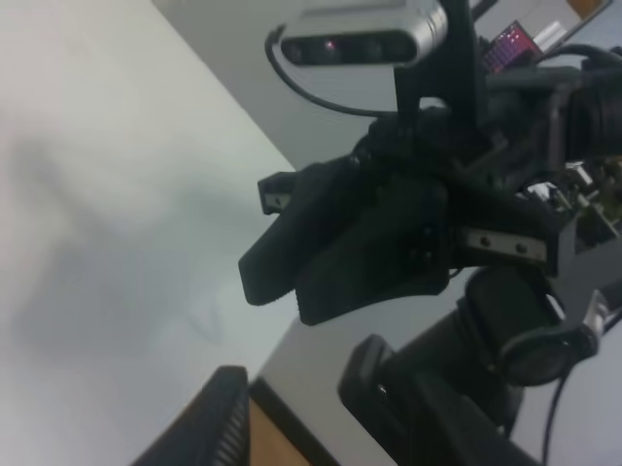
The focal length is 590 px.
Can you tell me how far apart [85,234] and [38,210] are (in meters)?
0.034

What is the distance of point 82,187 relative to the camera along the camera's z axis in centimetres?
44.3

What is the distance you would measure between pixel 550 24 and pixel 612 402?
8.093ft

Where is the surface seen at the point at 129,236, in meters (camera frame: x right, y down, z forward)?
(-0.137, 0.004, 0.450)

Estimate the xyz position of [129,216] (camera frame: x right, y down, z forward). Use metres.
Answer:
(-0.141, -0.011, 0.466)

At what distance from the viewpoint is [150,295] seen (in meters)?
0.427

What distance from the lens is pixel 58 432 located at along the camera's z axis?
1.037 ft

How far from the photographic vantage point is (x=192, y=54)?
2.484 feet

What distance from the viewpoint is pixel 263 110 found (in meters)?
0.858

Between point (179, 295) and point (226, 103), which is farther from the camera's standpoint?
point (226, 103)

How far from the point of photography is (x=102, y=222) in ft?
1.430

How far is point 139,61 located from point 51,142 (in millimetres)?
224

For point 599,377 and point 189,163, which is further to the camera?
point 599,377

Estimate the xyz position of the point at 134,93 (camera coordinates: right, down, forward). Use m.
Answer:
(-0.174, -0.136, 0.590)

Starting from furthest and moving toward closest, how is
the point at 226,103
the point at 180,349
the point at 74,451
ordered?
the point at 226,103 → the point at 180,349 → the point at 74,451

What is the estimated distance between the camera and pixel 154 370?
15.32 inches

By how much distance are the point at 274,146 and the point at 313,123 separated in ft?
0.265

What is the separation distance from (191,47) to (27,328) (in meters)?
0.598

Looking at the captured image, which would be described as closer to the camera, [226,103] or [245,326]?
[245,326]

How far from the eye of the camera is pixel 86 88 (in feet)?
1.742

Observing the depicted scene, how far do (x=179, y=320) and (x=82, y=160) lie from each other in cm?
14.9

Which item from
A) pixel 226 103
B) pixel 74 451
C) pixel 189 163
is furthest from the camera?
pixel 226 103

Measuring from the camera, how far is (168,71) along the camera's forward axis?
2.245 ft
